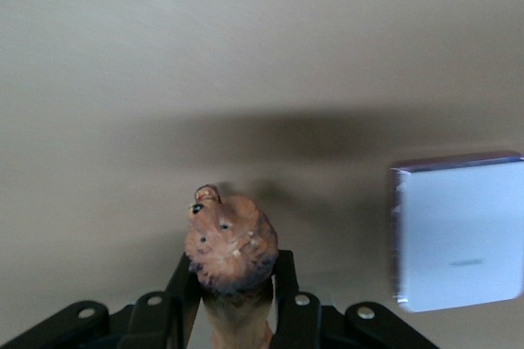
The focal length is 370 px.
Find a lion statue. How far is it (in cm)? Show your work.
Location: (229, 248)
Endpoints: (189, 270), (273, 270)
Apparent size = 273 - 189 = 84 px
True size ≈ 3.2 cm
Distance from the camera = focal length × true size / apparent size = 370 × 3.2 / 84 = 14.1 cm
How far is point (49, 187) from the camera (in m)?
0.203
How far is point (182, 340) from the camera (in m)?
0.126
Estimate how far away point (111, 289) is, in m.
0.217
